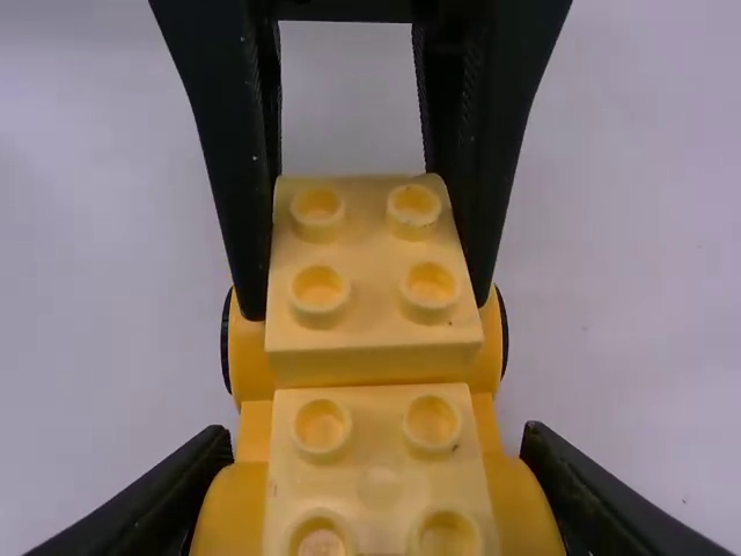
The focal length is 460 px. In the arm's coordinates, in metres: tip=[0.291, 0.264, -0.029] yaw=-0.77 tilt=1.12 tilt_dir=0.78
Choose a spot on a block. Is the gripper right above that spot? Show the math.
Block: pixel (376, 474)
Spot straight below the gripper: (375, 449)
Offset right in the picture: about -0.001 m
Offset up in the picture: about -0.012 m
Picture right, in the arm's axes = (cos(yaw), sin(yaw)) = (cos(-0.77), sin(-0.77)) = (0.718, -0.696)
Picture up, in the arm's axes = (-sin(yaw), cos(yaw)) = (0.696, 0.718)
Move = offset right * picture right + offset up * picture up = -0.001 * (0.718, -0.696) + (-0.012) * (0.696, 0.718) = (-0.009, -0.008) m
Goal = tip + move = (0.291, 0.264) + (-0.009, -0.008) = (0.282, 0.256) m
Distance to move = sqrt((-0.009)^2 + (-0.008)^2) = 0.012 m
Lined up (within 0.02 m)? 0.012 < 0.02, so yes
